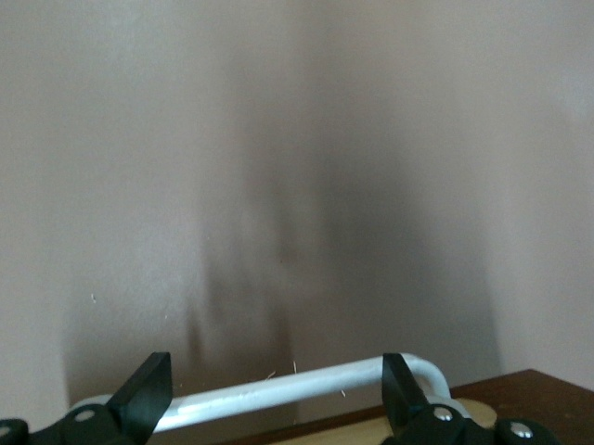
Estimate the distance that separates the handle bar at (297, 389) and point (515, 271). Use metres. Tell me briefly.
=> My estimate is 0.272 m.
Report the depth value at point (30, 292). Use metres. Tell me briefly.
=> It's about 0.268 m away.
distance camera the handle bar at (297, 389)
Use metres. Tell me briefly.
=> I'd estimate 0.158 m.
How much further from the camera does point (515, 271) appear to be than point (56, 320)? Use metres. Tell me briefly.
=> Around 0.066 m, I think.
